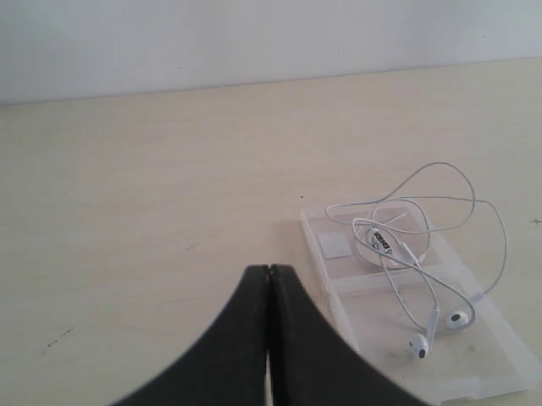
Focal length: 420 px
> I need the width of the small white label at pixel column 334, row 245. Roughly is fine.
Around 3 centimetres.
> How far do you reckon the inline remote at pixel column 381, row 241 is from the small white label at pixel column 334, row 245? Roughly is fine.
Around 4 centimetres.
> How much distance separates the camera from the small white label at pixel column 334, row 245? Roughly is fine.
Around 39 centimetres.
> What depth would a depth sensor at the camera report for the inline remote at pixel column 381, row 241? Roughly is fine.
Around 39 centimetres.
